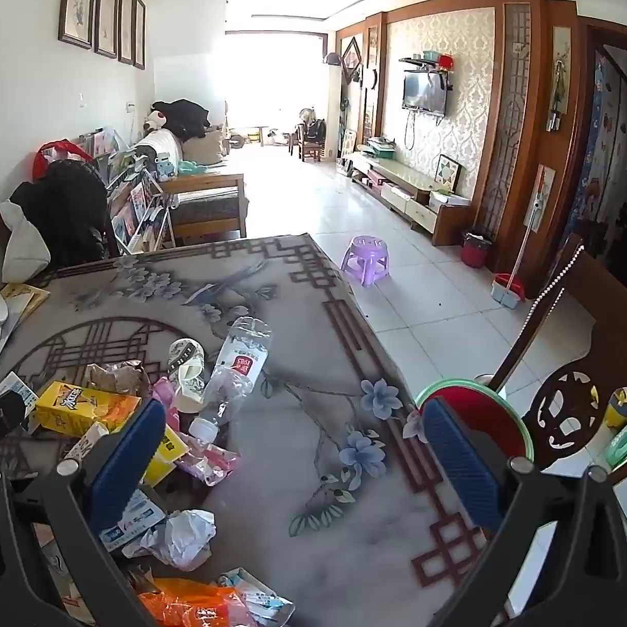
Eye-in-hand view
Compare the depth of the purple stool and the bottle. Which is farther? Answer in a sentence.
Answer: Between the purple stool and the bottle, the greater distance from the camera belongs to the purple stool.
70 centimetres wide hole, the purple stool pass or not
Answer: yep
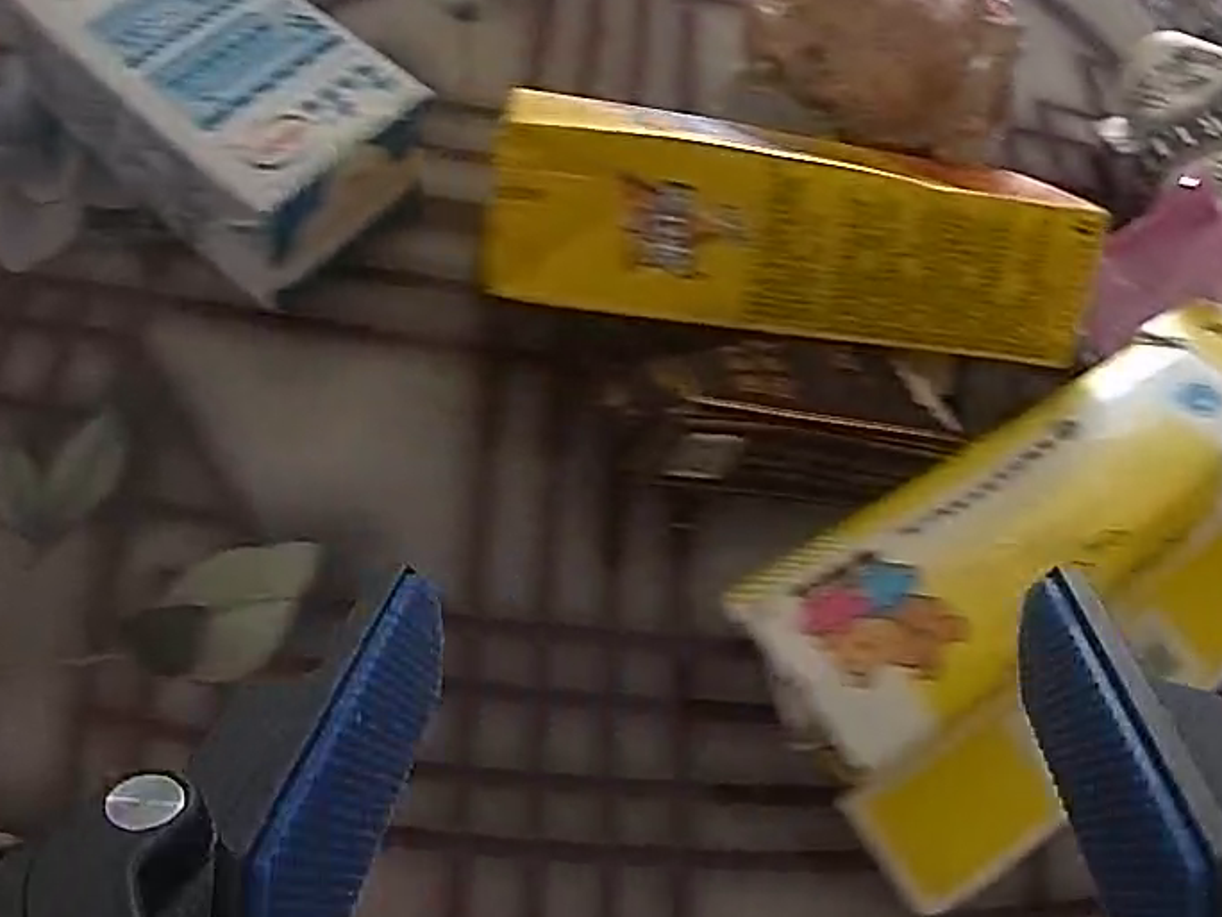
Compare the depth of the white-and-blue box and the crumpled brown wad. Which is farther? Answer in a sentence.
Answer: Between the white-and-blue box and the crumpled brown wad, the greater distance from the camera belongs to the crumpled brown wad.
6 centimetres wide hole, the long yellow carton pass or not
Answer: yep
